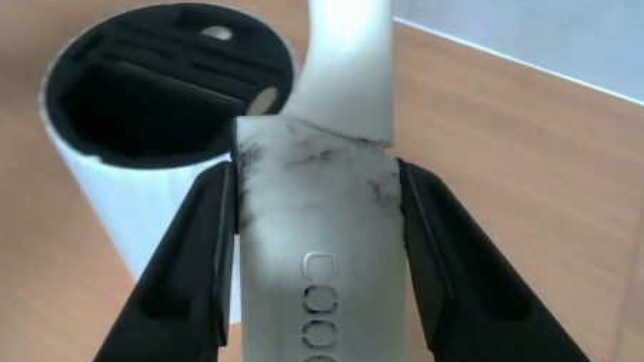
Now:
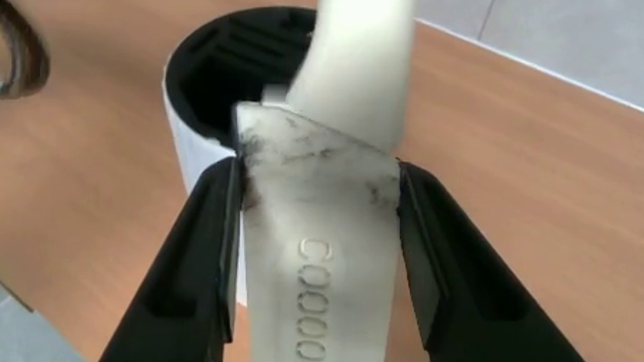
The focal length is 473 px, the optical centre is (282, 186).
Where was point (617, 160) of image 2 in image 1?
[547, 132]
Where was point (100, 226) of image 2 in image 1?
[21, 248]
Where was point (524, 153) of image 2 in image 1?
[456, 133]
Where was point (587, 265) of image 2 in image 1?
[521, 241]
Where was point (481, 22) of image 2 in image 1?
[408, 1]
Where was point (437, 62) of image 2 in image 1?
hidden
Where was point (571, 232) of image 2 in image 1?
[504, 209]
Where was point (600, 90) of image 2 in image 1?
[528, 63]
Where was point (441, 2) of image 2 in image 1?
out of view
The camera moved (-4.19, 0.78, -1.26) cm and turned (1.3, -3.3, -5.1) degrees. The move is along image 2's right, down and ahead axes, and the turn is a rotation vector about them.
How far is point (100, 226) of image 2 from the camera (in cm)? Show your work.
Match in image 1: (21, 248)
Lens distortion: small
With the camera's turn undone = (21, 248) rotated by (-1.3, 3.3, 5.1) degrees = (50, 235)
Shift in x = 50 - 100 = -50 px
Pixels from centre = 50 - 282 = -232 px
Depth = (focal length * move right - pixels from centre * move ahead) / shift = (473 * (-4.19) - (-232) * (-1.26)) / (-50) = (-1981.87 - 292.32) / (-50) = -2274.19 / (-50) = 45.5 cm
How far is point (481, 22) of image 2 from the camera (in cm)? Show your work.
Match in image 1: (408, 1)
Lens distortion: small
With the camera's turn undone = (408, 1) rotated by (-1.3, 3.3, 5.1) degrees = (452, 23)
Shift in x = 452 - 481 = -29 px
Pixels from centre = 452 - 282 = 170 px
Depth = (focal length * move right - pixels from centre * move ahead) / shift = (473 * (-4.19) - 170 * (-1.26)) / (-29) = (-1981.87 - (-214.2)) / (-29) = -1767.67 / (-29) = 61.0 cm
